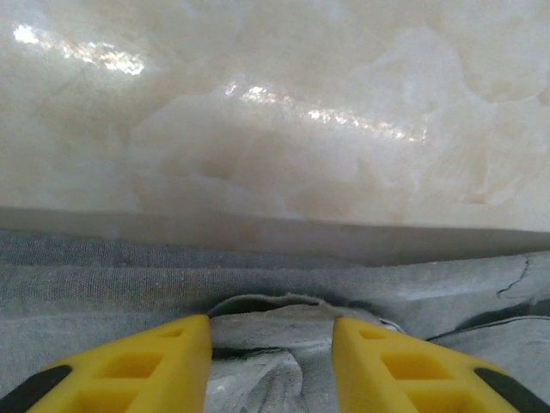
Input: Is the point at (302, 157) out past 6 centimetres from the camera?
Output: yes
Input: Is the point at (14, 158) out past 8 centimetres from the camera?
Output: yes
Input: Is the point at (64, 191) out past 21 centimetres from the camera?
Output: no
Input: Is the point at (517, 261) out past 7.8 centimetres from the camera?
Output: yes
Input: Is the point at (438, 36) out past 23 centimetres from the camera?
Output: no
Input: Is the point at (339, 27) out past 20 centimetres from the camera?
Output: no
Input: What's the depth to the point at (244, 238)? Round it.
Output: 13 centimetres
